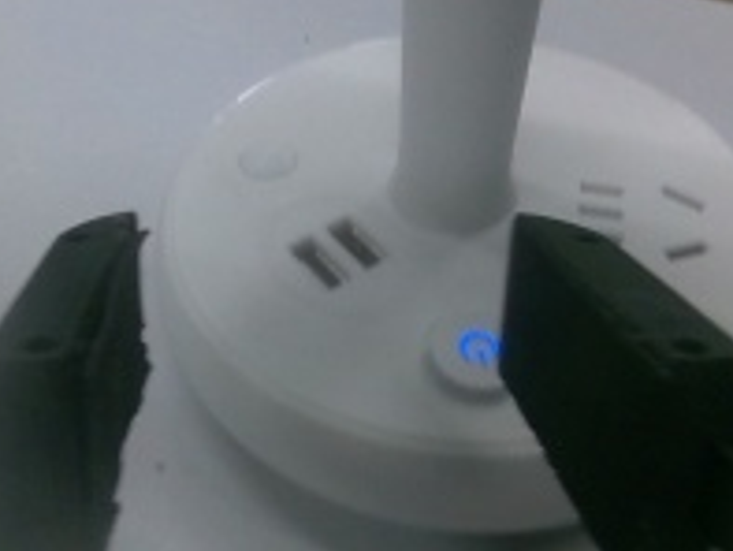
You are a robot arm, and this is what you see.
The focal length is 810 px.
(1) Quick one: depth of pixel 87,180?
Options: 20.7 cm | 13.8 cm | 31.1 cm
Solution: 20.7 cm
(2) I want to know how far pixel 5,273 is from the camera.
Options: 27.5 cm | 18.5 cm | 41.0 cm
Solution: 18.5 cm
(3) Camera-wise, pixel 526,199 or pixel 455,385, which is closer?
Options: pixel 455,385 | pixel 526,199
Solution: pixel 455,385
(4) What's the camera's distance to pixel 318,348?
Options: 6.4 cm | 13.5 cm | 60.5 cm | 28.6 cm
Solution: 13.5 cm
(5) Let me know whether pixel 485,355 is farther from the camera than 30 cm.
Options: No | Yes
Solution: No
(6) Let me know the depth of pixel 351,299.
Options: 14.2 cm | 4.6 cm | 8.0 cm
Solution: 14.2 cm
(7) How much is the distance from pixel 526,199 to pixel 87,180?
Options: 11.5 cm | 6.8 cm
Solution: 11.5 cm
